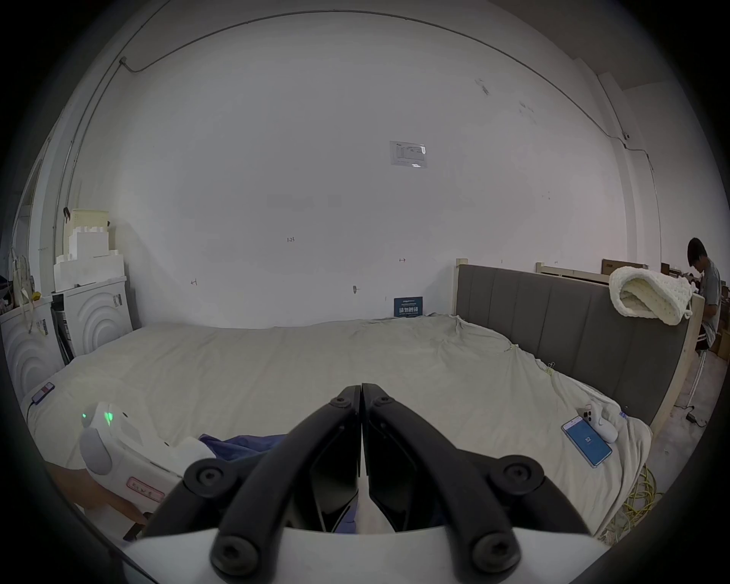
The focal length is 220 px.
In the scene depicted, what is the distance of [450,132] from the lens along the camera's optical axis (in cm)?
109.5

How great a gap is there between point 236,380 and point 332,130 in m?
1.304

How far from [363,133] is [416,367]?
1.239 m

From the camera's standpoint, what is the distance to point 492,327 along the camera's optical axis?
2.734ft

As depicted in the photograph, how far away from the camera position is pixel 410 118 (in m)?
1.050

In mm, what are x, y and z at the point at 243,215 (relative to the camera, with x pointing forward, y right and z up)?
(1026, -674, 428)

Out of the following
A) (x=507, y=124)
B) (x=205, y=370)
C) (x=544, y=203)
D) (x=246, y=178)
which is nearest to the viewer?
(x=205, y=370)

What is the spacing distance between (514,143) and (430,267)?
129.3cm

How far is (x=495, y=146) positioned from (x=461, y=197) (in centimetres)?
58.5

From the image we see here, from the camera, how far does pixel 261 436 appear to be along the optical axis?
365mm

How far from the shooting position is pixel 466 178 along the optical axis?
45.91 inches

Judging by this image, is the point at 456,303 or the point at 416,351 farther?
the point at 456,303

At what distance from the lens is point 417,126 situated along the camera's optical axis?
1.065 meters

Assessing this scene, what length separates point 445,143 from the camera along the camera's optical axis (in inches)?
43.65

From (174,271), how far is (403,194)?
147.7 centimetres

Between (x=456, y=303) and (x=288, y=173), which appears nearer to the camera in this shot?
(x=288, y=173)

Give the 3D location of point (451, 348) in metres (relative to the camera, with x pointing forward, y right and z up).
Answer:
(0.761, 0.326, -0.210)

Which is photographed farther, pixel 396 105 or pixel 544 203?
pixel 544 203

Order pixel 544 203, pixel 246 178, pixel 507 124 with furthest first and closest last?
1. pixel 544 203
2. pixel 507 124
3. pixel 246 178

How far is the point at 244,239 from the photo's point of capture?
1.052 metres

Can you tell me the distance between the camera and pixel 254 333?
0.983m

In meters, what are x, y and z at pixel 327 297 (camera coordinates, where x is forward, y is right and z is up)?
(1.176, -0.210, -0.028)

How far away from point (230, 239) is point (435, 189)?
4.023ft
